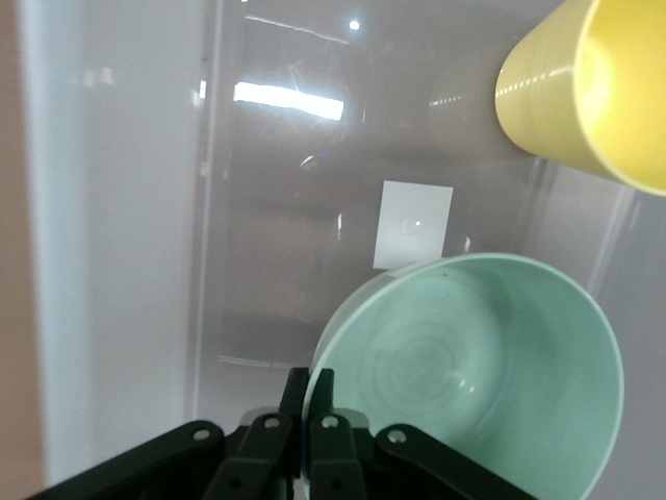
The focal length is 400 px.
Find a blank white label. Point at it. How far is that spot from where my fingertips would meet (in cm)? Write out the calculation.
Where the fingertips would meet: pixel (310, 407), depth: about 16.4 cm
Blank white label: pixel (412, 225), depth: about 20.8 cm
Forward = object depth - fingertip depth = 20.8 - 16.4 = 4.4 cm
Right of the fingertips: about 5.0 cm
Down from the fingertips: about -7.7 cm
Distance = sqrt(forward^2 + right^2 + down^2) = sqrt(4.4^2 + 5.0^2 + (-7.7)^2) = 10.2 cm
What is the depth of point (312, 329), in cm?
22.1
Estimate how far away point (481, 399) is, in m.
0.189
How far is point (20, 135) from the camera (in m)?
0.191
